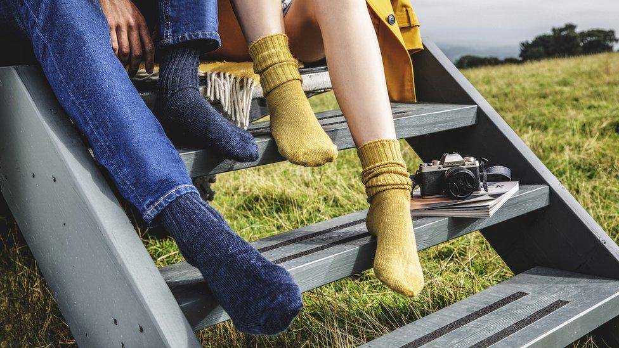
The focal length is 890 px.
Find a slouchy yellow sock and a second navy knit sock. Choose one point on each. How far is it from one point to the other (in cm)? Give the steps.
Slouchy yellow sock: at (391, 216), depth ≈ 176.8 cm
Second navy knit sock: at (233, 267), depth ≈ 148.9 cm
Offset across the image ≈ 30.0 cm
Depth offset = 176.8 − 148.9 = 27.9 cm
Distance = √(offset across the image² + depth offset²) = √(30.0² + 27.9²) = 41.0 cm
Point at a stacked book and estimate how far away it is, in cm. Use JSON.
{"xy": [465, 205], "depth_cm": 192.2}
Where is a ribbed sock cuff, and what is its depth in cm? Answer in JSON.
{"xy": [274, 61], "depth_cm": 188.8}
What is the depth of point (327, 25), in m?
1.927
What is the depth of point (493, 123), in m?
2.211
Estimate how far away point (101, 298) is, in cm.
156.5
